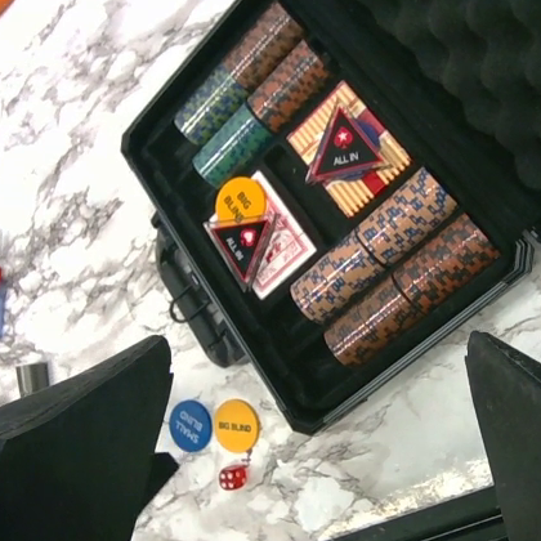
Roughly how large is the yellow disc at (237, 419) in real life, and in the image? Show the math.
Real size: about 4.7 cm
Edge pixels: (237, 399), (237, 452)
Size in the image = 452 - 399 = 53 px
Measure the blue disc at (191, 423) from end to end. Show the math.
Real size: about 4.8 cm
Edge pixels: (191, 399), (191, 451)
Size in the image = 451 - 399 = 52 px
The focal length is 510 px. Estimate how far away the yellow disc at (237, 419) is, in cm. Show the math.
Depth = focal length * real size / size in the image = 510 * 4.7 / 53 = 45.2 cm
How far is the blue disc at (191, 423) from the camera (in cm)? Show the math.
Depth = focal length * real size / size in the image = 510 * 4.8 / 52 = 47.1 cm
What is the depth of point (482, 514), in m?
0.37
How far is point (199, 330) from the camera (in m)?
0.46
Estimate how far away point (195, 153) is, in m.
0.46
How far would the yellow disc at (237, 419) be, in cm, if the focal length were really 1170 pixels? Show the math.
Depth = focal length * real size / size in the image = 1170 * 4.7 / 53 = 103.8 cm
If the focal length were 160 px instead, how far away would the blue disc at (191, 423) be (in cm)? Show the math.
Depth = focal length * real size / size in the image = 160 * 4.8 / 52 = 14.8 cm
